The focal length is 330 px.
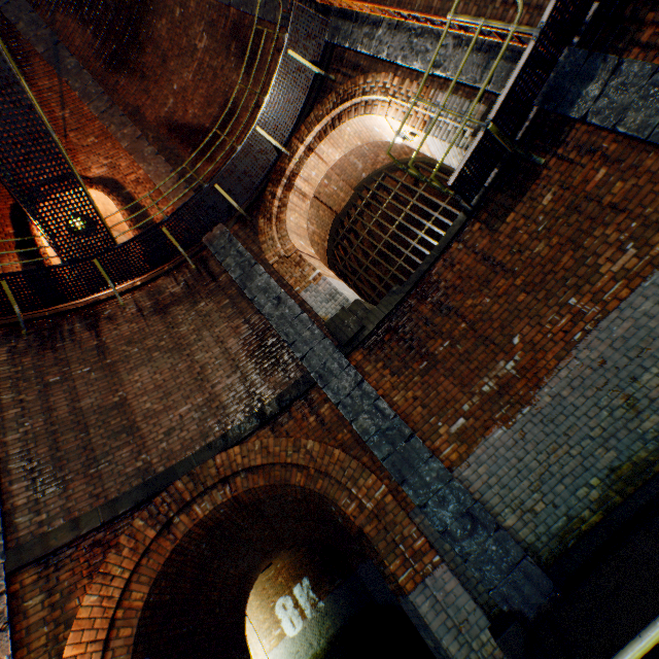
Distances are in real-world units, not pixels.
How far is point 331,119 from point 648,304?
6.90 meters

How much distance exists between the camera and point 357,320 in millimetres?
6039

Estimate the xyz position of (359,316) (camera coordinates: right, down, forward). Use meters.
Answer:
(0.57, -0.24, 6.23)

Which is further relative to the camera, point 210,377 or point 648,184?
point 210,377

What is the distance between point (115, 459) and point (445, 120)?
8.09 metres

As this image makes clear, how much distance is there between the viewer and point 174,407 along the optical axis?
6184 mm

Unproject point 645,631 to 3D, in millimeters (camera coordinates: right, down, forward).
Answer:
(1285, 1231, 1342)

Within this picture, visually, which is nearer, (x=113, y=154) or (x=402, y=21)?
(x=402, y=21)

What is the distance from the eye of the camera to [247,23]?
28.1 ft

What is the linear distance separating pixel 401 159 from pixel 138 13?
8355 millimetres

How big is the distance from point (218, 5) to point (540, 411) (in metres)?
12.0

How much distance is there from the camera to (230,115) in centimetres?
936

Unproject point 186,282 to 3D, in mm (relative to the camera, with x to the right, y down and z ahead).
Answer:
(-3513, -1154, 8117)

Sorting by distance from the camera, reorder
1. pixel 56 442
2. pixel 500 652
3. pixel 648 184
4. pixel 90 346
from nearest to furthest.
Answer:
1. pixel 500 652
2. pixel 648 184
3. pixel 56 442
4. pixel 90 346

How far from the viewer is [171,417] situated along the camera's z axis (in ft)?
19.9

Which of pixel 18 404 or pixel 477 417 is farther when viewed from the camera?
pixel 18 404

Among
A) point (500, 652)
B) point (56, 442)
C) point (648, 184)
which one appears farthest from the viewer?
point (56, 442)

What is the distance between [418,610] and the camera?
14.0 feet

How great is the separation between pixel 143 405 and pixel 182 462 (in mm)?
1521

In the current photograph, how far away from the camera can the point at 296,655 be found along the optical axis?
14.9 metres

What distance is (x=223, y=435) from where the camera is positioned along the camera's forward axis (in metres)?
5.72

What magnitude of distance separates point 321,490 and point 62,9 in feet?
45.7

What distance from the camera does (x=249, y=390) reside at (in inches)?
247
